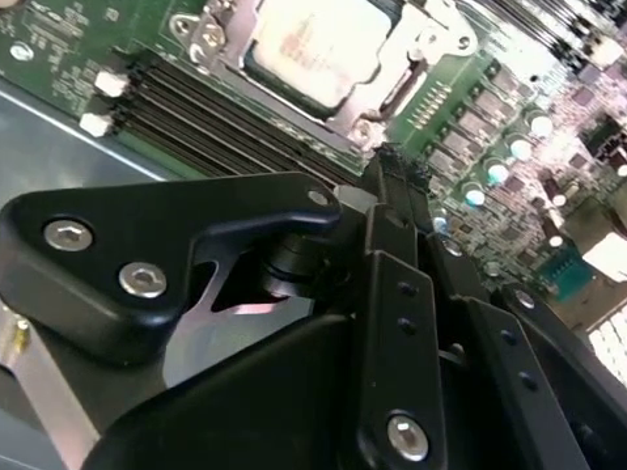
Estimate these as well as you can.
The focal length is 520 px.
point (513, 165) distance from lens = 22 centimetres
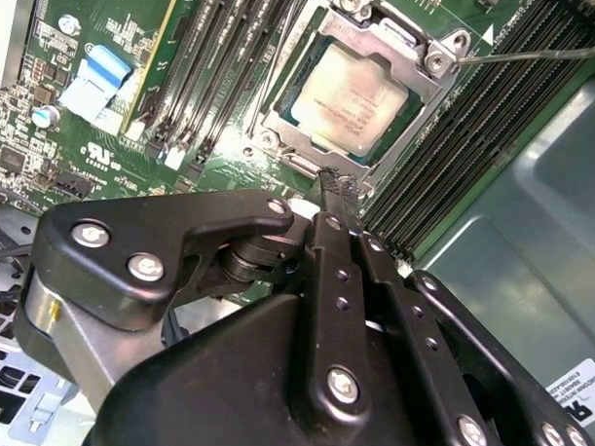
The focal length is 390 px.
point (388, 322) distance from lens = 9 centimetres
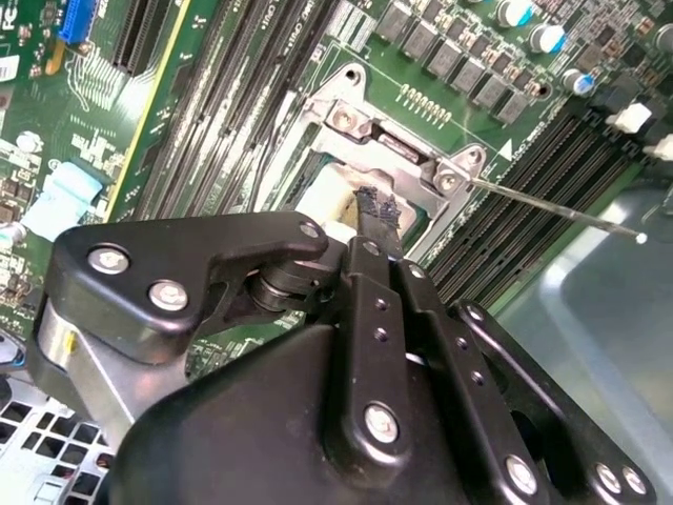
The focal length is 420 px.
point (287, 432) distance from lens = 6 centimetres
